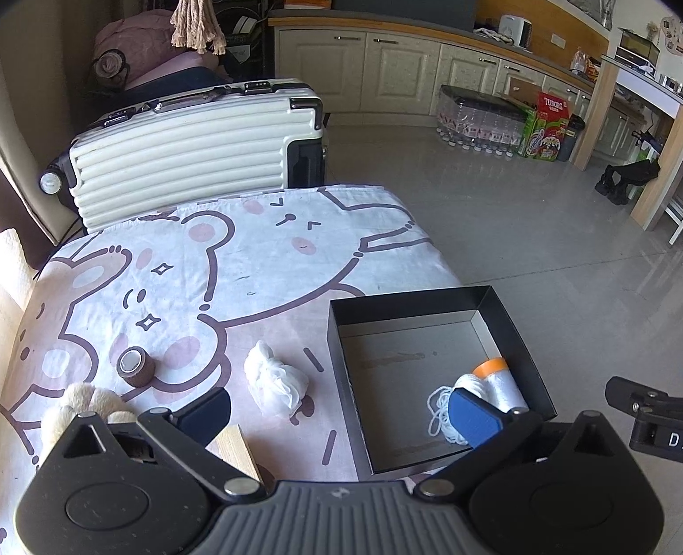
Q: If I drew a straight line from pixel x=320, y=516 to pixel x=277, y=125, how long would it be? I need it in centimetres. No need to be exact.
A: 55 centimeters
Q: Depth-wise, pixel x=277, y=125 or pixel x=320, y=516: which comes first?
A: Pixel x=320, y=516
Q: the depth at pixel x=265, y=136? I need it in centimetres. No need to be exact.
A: 51 centimeters
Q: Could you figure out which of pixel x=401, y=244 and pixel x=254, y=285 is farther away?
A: Pixel x=401, y=244
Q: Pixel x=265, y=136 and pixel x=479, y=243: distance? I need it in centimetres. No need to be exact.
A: 55 centimeters
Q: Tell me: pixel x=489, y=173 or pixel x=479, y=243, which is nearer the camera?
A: Pixel x=479, y=243
